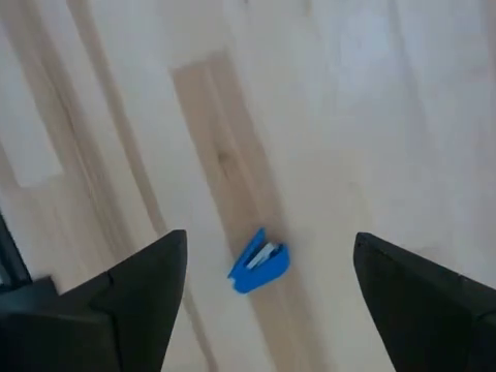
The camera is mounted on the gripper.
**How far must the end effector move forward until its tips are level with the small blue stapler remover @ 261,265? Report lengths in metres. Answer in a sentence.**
Along where the gripper points, the separation between its tips and the small blue stapler remover @ 261,265 is 0.079 metres.

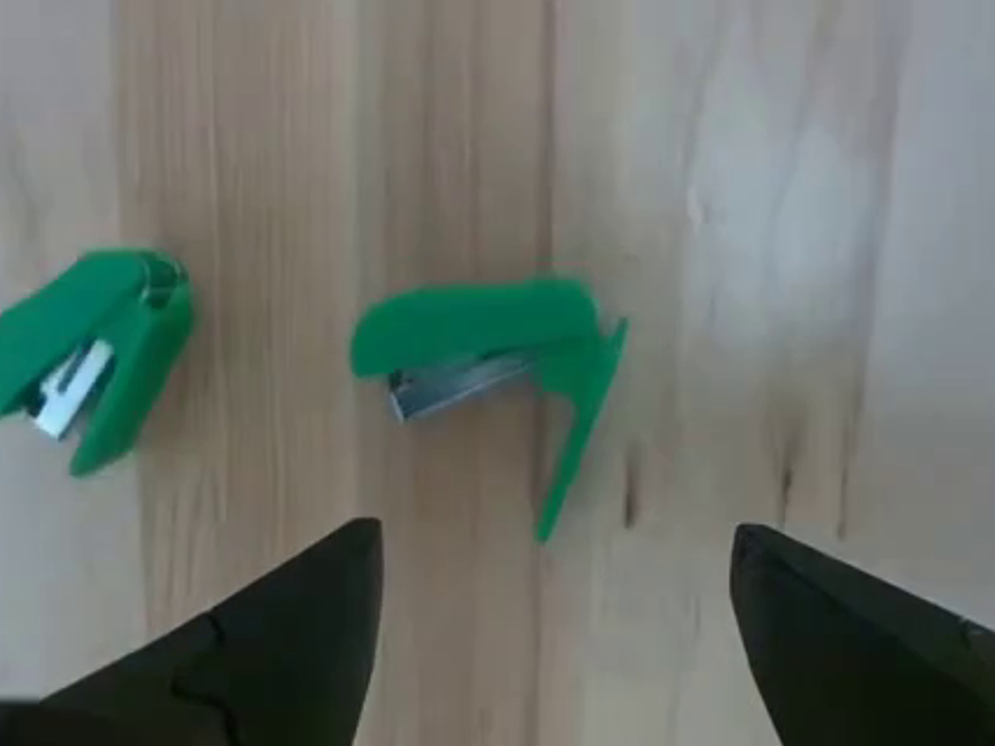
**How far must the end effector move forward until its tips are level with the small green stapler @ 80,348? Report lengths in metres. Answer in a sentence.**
Along where the gripper points, the separation between its tips and the small green stapler @ 80,348 is 0.026 metres.

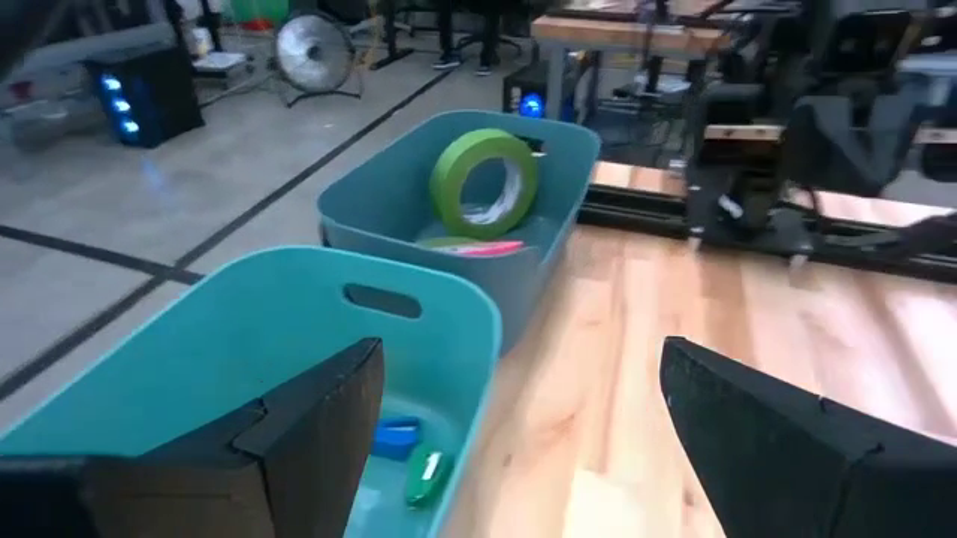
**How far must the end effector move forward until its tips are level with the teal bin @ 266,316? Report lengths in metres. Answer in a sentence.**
Along where the gripper points, the separation between its tips and the teal bin @ 266,316 is 0.208 metres.

